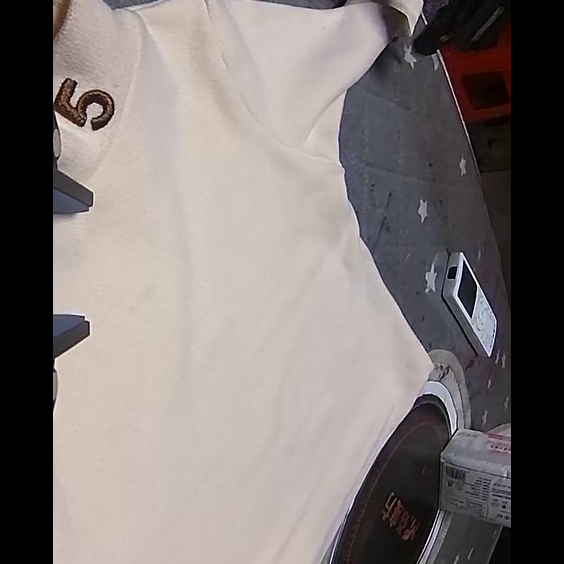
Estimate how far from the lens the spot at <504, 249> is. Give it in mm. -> Approximately 3178 millimetres
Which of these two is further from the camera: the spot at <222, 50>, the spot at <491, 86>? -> The spot at <491, 86>
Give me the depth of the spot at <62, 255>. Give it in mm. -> Approximately 155 millimetres
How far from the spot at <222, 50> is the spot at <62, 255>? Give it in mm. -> Approximately 116 millimetres
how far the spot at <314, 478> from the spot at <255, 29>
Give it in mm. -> Approximately 245 millimetres
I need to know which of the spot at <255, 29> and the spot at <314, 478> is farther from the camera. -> The spot at <314, 478>
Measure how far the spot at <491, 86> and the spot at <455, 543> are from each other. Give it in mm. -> Approximately 1766 millimetres
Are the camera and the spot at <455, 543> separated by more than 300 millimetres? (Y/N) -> Y
